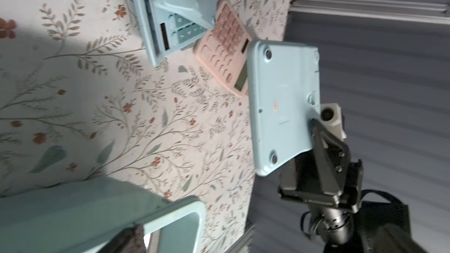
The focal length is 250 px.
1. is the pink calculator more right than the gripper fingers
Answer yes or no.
no
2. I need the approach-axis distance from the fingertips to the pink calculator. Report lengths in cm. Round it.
38
